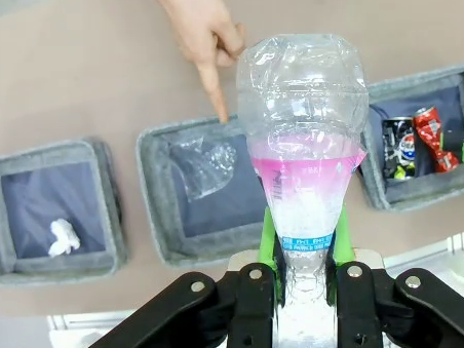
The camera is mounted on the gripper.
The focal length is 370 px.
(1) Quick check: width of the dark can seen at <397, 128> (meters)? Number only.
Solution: 0.056
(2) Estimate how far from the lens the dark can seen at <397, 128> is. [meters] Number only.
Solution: 0.640
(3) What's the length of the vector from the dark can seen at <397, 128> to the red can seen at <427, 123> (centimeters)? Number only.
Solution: 6.2
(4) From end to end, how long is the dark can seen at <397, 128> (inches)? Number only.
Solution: 4.3
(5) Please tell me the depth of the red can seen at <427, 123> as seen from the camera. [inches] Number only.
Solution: 25.5
